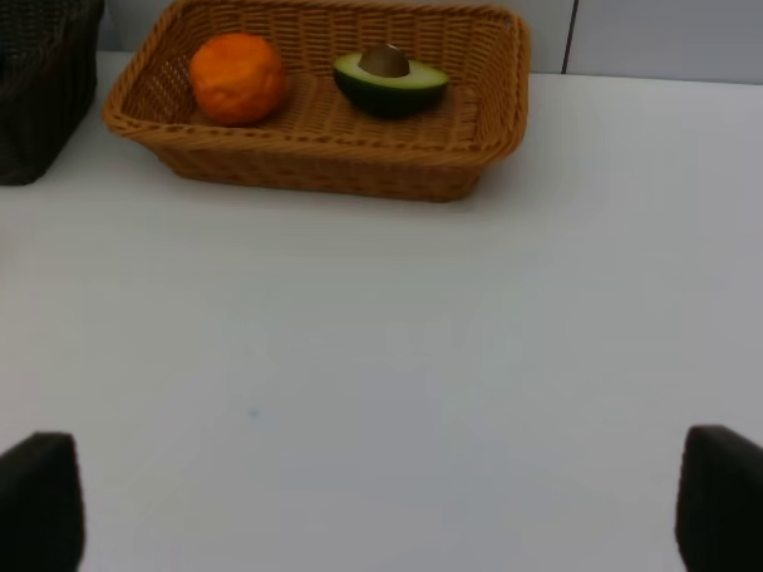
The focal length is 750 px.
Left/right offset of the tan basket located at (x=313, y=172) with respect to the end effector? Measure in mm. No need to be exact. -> For the tan basket: 36 millimetres to the left.
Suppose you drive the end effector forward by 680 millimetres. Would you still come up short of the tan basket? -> no
